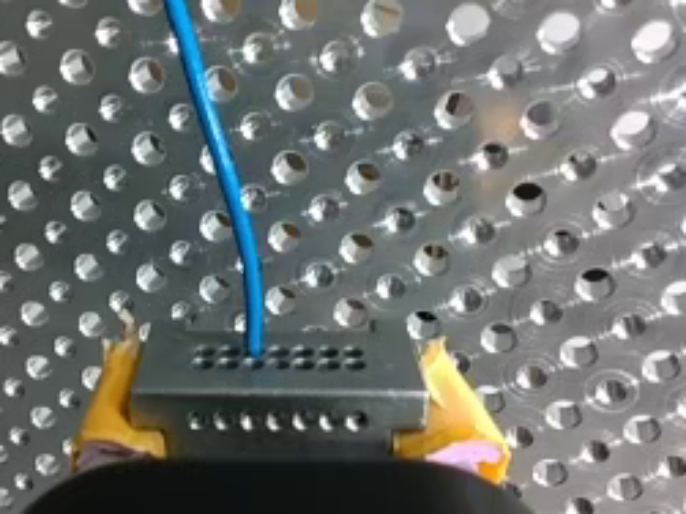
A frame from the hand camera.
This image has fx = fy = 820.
the connector located at (x=280, y=384) camera depth: 11.3 cm
sensor-to-pixel (x=258, y=6) distance: 20.1 cm
camera depth of pixel (x=679, y=463): 23.2 cm
distance camera to pixel (x=457, y=97): 20.2 cm
distance camera to pixel (x=53, y=206): 23.6 cm
distance camera to pixel (x=211, y=427): 11.4 cm
